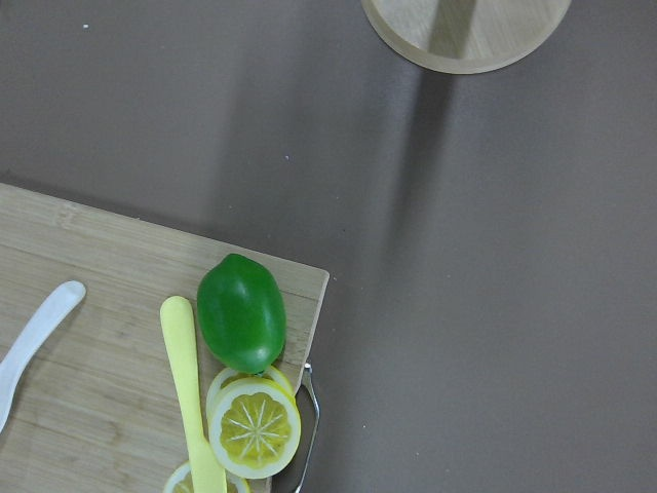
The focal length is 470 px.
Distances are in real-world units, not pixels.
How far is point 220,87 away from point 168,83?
3.8 cm

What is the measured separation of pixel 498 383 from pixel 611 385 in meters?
0.072

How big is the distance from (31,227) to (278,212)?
0.171m

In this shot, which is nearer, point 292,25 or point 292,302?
point 292,302

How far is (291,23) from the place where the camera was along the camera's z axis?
1.104 feet

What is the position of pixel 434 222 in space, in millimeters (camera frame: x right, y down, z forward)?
(71, -15, 322)

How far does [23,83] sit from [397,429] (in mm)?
367

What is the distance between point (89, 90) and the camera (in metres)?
0.346

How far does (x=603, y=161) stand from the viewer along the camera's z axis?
1.032ft

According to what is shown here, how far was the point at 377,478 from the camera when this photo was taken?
1.037 feet

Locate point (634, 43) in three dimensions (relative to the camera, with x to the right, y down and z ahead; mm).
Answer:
(204, -135, 316)

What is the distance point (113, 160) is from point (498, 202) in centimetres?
27.2

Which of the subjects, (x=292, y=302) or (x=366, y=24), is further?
(x=366, y=24)

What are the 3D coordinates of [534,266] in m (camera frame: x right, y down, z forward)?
(0.136, 0.014, 0.315)

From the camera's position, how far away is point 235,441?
0.293 meters

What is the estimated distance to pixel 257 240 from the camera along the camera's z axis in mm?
331

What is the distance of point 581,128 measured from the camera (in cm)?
31.7

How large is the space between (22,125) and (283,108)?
7.70 inches

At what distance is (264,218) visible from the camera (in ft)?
1.086

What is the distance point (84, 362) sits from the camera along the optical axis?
320 mm
